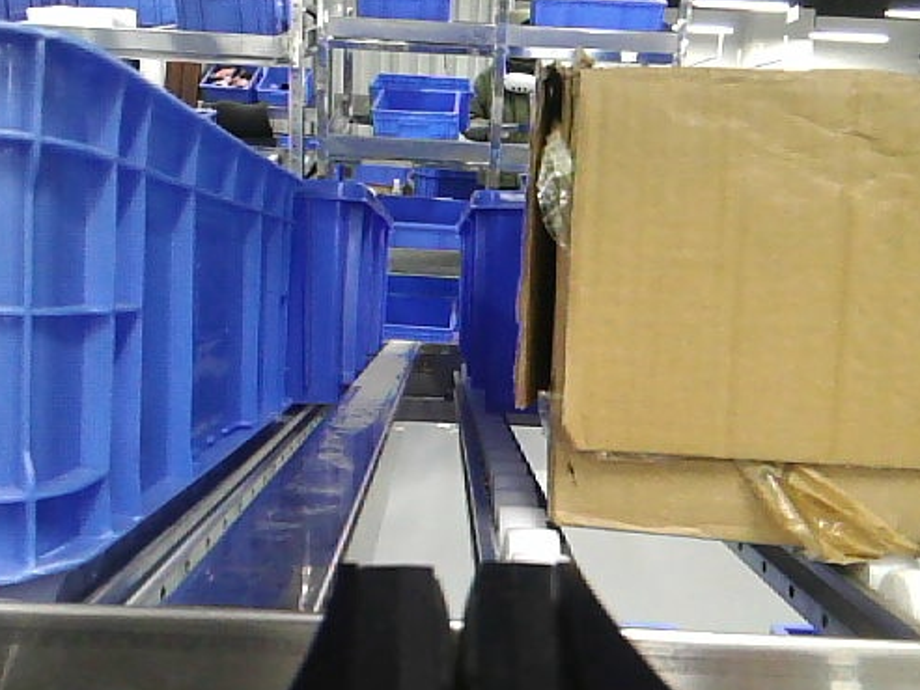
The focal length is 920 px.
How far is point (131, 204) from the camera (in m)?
0.331
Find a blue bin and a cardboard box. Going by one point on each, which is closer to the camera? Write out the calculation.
Blue bin: pixel (68, 340), depth ≈ 30.0 cm
Cardboard box: pixel (801, 275), depth ≈ 37.9 cm
Comparison: 30.0 < 37.9
Closer: blue bin
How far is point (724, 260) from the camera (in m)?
0.380
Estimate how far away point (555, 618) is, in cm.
10.1
